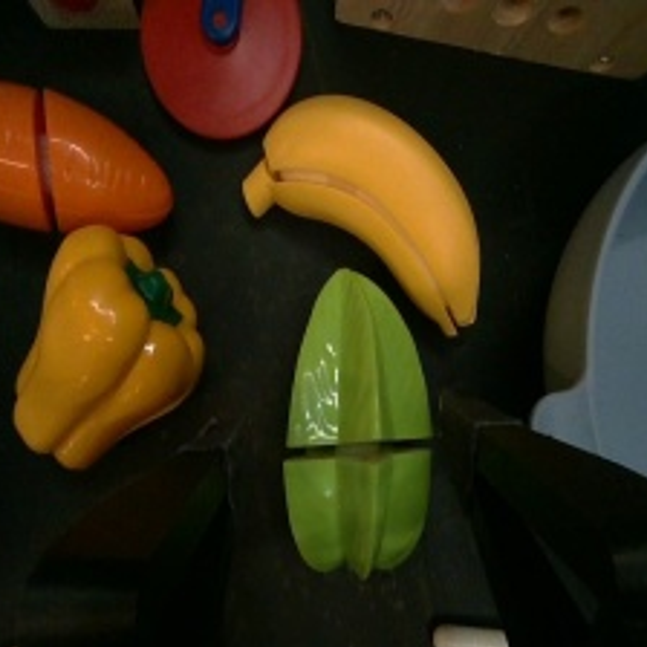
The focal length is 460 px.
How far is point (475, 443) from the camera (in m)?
0.119
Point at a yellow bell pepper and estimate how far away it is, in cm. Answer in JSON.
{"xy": [105, 350], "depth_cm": 12.3}
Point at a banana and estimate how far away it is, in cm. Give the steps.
Pixel: (391, 192)
Edges: (270, 133), (477, 259)
Apparent span = sqrt((477 - 270)**2 + (259 - 133)**2) = 242 px
Real span ~ 7.7 cm
Distance from the camera = focal length * real span / apparent span = 460 * 7.7 / 242 = 14.6 cm
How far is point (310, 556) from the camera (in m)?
0.140
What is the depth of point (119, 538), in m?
0.079
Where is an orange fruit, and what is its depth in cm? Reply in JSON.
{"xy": [53, 157], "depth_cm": 13.7}
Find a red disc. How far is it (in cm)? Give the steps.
Pixel: (220, 53)
Edges: (145, 70), (298, 70)
Apparent span = 298 - 145 = 153 px
Real span ~ 5.5 cm
Distance from the camera = focal length * real span / apparent span = 460 * 5.5 / 153 = 16.5 cm
